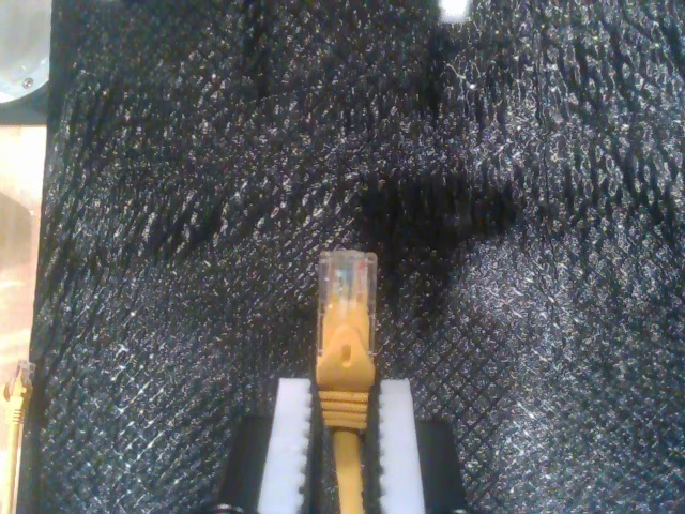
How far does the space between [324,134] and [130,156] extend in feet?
0.401

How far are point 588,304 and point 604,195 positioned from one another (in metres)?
0.060

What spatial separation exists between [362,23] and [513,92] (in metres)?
0.098

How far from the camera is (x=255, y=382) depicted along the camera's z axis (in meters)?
0.378

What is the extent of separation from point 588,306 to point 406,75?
165 millimetres

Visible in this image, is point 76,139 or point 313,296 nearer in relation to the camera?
point 313,296

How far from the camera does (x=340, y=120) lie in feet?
1.257

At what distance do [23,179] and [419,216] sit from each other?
32.5 centimetres

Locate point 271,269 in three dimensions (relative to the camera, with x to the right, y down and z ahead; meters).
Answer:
(-0.046, 0.009, 0.383)

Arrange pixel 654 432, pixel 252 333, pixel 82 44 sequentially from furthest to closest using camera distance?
pixel 82 44
pixel 252 333
pixel 654 432

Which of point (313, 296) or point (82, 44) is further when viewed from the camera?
point (82, 44)

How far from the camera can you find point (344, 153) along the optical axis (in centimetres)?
38.1

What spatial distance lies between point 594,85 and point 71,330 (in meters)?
0.339

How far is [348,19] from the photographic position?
38.9 cm

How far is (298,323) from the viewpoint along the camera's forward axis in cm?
37.8

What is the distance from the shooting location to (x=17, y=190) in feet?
1.666

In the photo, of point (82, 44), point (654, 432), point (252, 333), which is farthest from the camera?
point (82, 44)

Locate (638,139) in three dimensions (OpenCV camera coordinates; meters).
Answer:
(0.156, -0.062, 0.357)

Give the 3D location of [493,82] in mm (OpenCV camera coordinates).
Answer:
(81, -97, 372)

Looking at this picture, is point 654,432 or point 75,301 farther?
point 75,301

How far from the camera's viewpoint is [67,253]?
407mm

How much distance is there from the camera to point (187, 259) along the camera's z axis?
392mm

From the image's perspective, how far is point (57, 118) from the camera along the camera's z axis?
16.33 inches
